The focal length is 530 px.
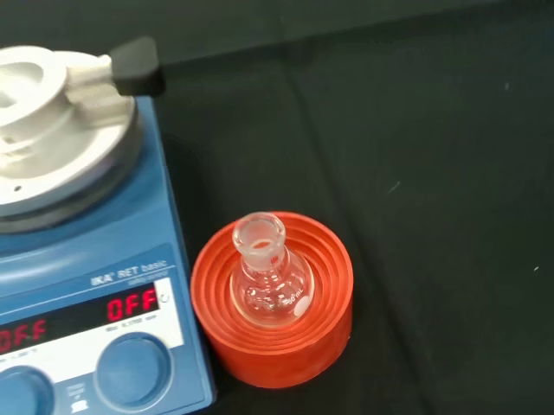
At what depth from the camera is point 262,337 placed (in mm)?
288

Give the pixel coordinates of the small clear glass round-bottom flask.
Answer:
(270, 281)

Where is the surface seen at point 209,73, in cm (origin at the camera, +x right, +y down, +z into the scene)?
(-6.7, -12.9, 50.3)

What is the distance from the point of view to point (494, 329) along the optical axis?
0.33m

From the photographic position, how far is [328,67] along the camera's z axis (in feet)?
1.63

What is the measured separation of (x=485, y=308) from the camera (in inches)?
13.18

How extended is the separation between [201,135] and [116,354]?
223mm

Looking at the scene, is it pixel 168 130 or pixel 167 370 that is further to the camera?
pixel 168 130

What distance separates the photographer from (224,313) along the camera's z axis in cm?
30.2

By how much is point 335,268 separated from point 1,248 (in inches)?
7.76

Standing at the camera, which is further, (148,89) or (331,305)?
(148,89)

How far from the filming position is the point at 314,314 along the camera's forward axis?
296 mm

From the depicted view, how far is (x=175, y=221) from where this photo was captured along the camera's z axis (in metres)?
0.33

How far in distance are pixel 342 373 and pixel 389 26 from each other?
1.178 ft

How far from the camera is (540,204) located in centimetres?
38.2

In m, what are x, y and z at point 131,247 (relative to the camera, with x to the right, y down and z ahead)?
(-0.087, 0.023, 0.313)

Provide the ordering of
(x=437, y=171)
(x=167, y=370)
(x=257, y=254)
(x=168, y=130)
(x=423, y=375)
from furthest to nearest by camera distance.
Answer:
(x=168, y=130) → (x=437, y=171) → (x=423, y=375) → (x=167, y=370) → (x=257, y=254)

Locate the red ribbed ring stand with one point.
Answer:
[275,361]

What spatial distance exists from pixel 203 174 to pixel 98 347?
172 mm
